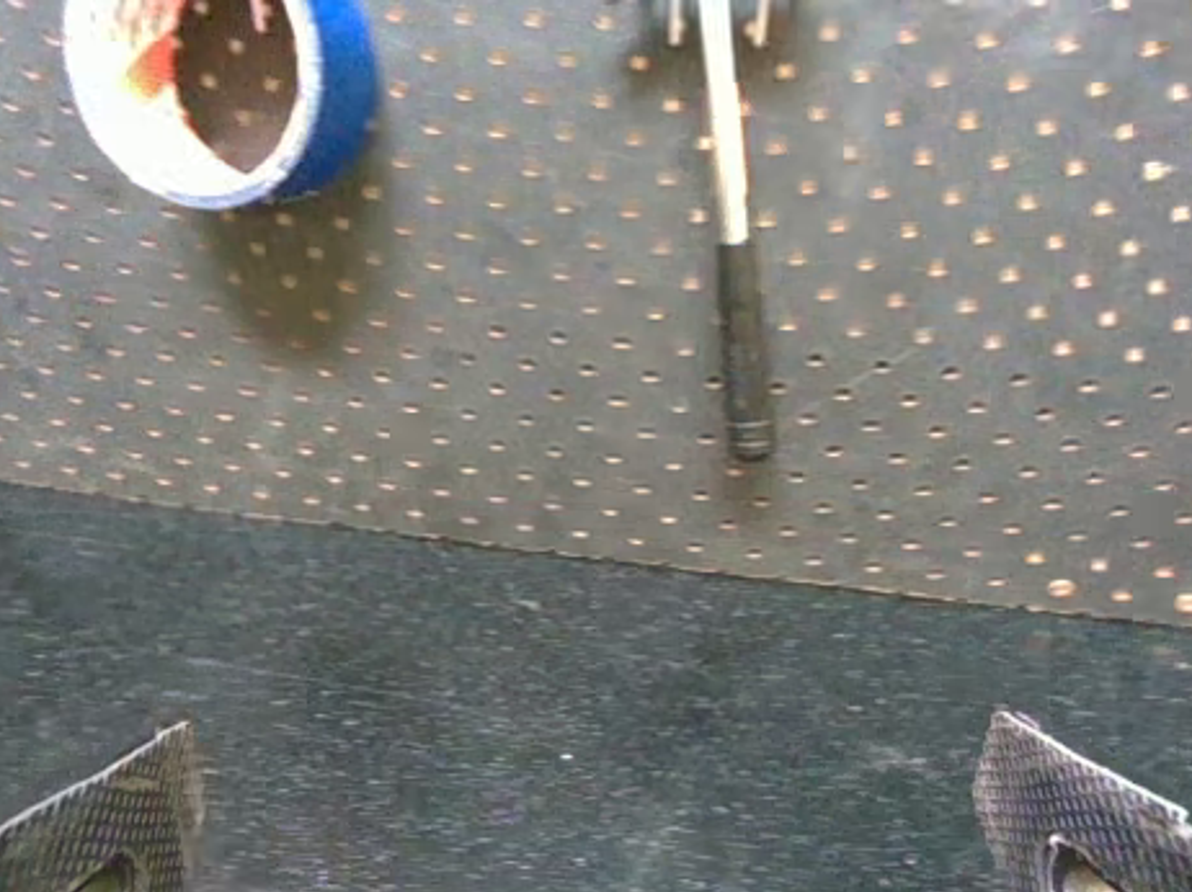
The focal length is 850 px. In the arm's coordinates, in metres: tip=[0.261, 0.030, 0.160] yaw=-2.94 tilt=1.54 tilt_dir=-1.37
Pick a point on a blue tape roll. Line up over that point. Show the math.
Blue tape roll: at (127, 104)
Spot straight below the gripper: below the image
Offset right in the image: about -0.176 m
Offset up in the image: about 0.256 m
Image right, in the arm's axes = (cos(yaw), sin(yaw)) = (cos(-2.94), sin(-2.94)) = (-0.980, -0.200)
Image up, in the arm's axes = (-sin(yaw), cos(yaw)) = (0.200, -0.980)
Move = offset right * image right + offset up * image up = -0.176 * (-0.980, -0.200) + 0.256 * (0.200, -0.980) = (0.224, -0.216) m
New position = tip + move = (0.261, 0.030) + (0.224, -0.216) = (0.485, -0.186) m
Distance to move = sqrt(0.224^2 + (-0.216)^2) = 0.311 m
Lined up to begin with (within 0.02 m)? 0.311 >= 0.02, so no
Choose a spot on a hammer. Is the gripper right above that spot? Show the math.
Hammer: at (754, 387)
Spot straight below the gripper: below the image
Offset right in the image: about 0.062 m
Offset up in the image: about 0.243 m
Image right, in the arm's axes = (cos(yaw), sin(yaw)) = (cos(-2.94), sin(-2.94)) = (-0.980, -0.200)
Image up, in the arm's axes = (-sin(yaw), cos(yaw)) = (0.200, -0.980)
Move = offset right * image right + offset up * image up = 0.062 * (-0.980, -0.200) + 0.243 * (0.200, -0.980) = (-0.012, -0.251) m
New position = tip + move = (0.261, 0.030) + (-0.012, -0.251) = (0.249, -0.221) m
Distance to move = sqrt((-0.012)^2 + (-0.251)^2) = 0.251 m
Lined up (within 0.02 m)? 0.251 >= 0.02, so no
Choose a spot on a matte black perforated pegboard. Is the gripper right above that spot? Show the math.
Matte black perforated pegboard: at (1087, 189)
Spot straight below the gripper: below the image
Offset right in the image: about 0.168 m
Offset up in the image: about 0.238 m
Image right, in the arm's axes = (cos(yaw), sin(yaw)) = (cos(-2.94), sin(-2.94)) = (-0.980, -0.200)
Image up, in the arm's axes = (-sin(yaw), cos(yaw)) = (0.200, -0.980)
Move = offset right * image right + offset up * image up = 0.168 * (-0.980, -0.200) + 0.238 * (0.200, -0.980) = (-0.117, -0.267) m
New position = tip + move = (0.261, 0.030) + (-0.117, -0.267) = (0.144, -0.237) m
Distance to move = sqrt((-0.117)^2 + (-0.267)^2) = 0.292 m
Lined up (within 0.02 m)? 0.292 >= 0.02, so no
